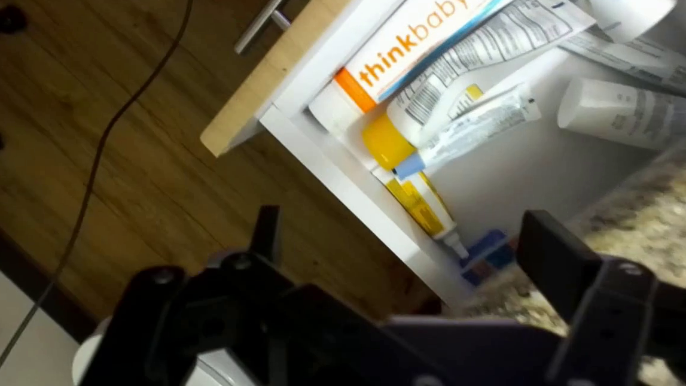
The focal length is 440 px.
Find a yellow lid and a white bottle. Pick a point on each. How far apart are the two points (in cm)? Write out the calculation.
Yellow lid: pixel (388, 142), depth: about 31.5 cm
White bottle: pixel (627, 114), depth: about 28.2 cm
Gap across the image: about 15.0 cm
Depth gap = 31.5 - 28.2 = 3.3 cm
Straight-line distance = sqrt(gap across the image^2 + depth gap^2) = sqrt(15.0^2 + 3.3^2) = 15.4 cm
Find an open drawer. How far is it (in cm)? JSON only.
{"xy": [372, 226], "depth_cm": 30.6}
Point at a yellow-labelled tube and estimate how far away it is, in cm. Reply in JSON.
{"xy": [420, 204], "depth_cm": 34.3}
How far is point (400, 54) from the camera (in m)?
0.310
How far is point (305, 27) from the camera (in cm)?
26.0
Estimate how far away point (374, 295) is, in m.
1.276
